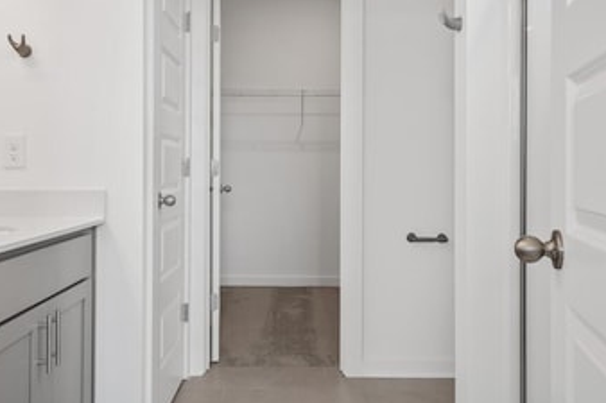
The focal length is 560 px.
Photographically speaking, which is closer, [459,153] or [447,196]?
[459,153]

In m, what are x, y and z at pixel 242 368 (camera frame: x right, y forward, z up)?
(-0.32, 3.02, -0.87)

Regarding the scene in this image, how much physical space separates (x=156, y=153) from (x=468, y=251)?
3.91 feet

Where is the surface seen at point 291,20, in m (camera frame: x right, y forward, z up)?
(-0.11, 4.89, 1.62)

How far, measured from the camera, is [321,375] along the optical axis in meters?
2.94

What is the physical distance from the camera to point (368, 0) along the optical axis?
288 cm

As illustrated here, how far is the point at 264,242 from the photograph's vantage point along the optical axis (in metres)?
5.03

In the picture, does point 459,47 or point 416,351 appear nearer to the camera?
point 459,47

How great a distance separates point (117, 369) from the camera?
202 centimetres

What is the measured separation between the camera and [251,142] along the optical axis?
495cm

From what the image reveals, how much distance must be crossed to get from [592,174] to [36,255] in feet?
4.57

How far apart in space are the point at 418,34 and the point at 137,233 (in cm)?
179

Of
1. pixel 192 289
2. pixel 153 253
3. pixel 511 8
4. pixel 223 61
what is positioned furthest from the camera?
pixel 223 61

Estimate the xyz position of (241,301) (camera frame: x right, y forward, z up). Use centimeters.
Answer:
(-49, 444, -77)

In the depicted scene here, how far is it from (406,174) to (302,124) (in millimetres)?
2154

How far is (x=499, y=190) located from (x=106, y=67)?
1423mm

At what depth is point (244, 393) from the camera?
268cm

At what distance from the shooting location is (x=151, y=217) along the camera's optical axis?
2055mm

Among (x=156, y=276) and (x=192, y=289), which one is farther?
(x=192, y=289)

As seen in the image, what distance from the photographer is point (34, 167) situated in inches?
78.5

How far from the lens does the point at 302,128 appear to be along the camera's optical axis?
4963 millimetres

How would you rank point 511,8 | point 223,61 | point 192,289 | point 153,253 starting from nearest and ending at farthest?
point 511,8, point 153,253, point 192,289, point 223,61

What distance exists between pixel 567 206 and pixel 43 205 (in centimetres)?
175
